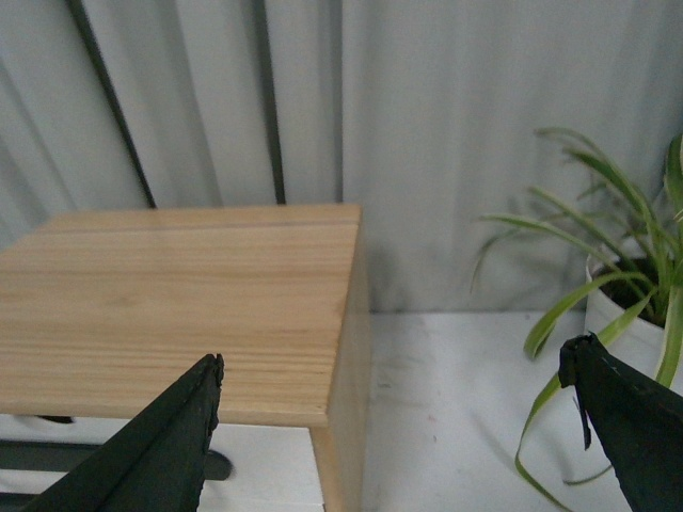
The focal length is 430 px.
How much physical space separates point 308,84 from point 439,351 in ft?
1.153

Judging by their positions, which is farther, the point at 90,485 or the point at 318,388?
the point at 318,388

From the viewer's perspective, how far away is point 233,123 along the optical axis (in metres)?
0.438

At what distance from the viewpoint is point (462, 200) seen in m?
0.488

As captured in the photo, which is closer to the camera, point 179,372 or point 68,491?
point 68,491

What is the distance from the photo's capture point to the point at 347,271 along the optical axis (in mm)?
332

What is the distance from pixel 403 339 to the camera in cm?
56.6

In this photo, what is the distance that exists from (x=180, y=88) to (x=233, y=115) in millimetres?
63

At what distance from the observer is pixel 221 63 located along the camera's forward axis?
0.407 meters

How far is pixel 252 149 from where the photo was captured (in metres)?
0.454

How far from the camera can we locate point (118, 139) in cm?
47.9

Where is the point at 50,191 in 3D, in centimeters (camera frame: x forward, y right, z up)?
(52.2, -36.1, 8.7)

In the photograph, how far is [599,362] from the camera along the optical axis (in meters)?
0.090

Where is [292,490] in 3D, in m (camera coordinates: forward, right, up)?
(0.263, -0.031, -0.143)

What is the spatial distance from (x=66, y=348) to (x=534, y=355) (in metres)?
0.449

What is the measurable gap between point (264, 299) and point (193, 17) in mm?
277

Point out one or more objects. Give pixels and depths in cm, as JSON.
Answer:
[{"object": "handle", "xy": [37, 457], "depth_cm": 26.3}]

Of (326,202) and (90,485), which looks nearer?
(90,485)
